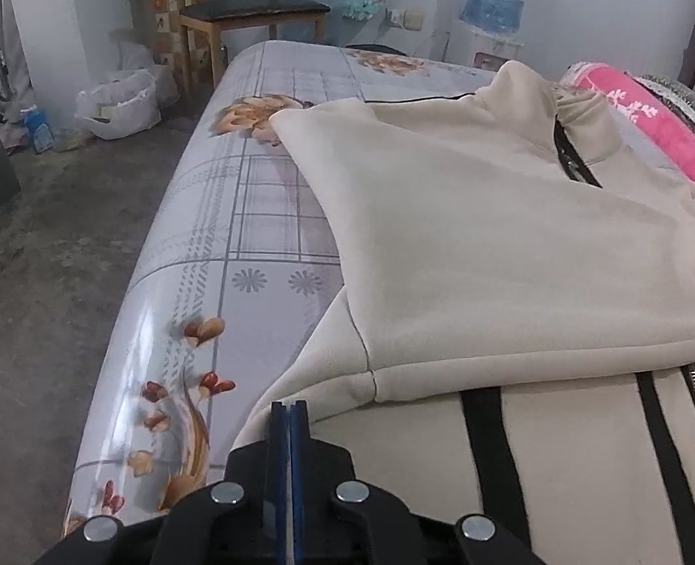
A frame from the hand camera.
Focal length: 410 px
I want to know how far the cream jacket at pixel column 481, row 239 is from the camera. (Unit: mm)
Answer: Roughly 202 millimetres.
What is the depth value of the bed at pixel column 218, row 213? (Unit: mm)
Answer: The depth is 209 millimetres.
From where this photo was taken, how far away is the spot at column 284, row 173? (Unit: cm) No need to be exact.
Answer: 24 centimetres, roughly.
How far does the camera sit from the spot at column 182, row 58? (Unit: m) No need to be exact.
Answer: Around 1.35 metres.
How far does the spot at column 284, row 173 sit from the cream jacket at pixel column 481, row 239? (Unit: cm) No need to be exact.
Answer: Straight line: 12 centimetres.
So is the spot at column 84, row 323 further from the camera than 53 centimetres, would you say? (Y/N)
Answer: Y
